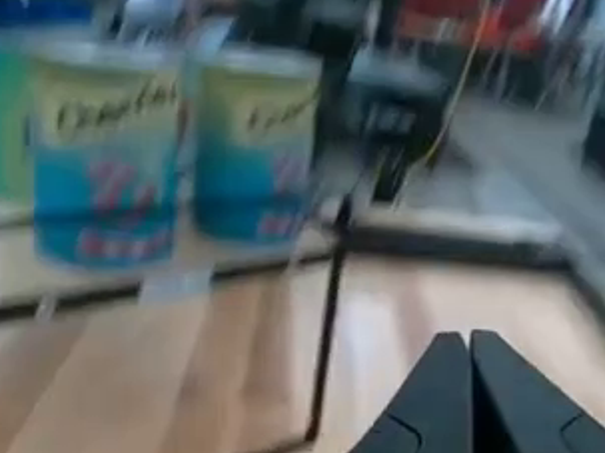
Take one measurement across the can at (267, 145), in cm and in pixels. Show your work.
Real size ≈ 6.3 cm
Edges: (196, 139), (313, 149)
Apparent size = √((313 - 196)² + (149 - 139)²) = 117 px
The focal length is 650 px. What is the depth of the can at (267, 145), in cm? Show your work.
Distance = focal length × real size / apparent size = 650 × 6.3 / 117 = 35.0 cm
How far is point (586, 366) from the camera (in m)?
0.607
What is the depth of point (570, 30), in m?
4.729
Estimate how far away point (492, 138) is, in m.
4.994
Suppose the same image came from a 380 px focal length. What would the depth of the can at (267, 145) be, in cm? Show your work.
Distance = focal length × real size / apparent size = 380 × 6.3 / 117 = 20.5 cm
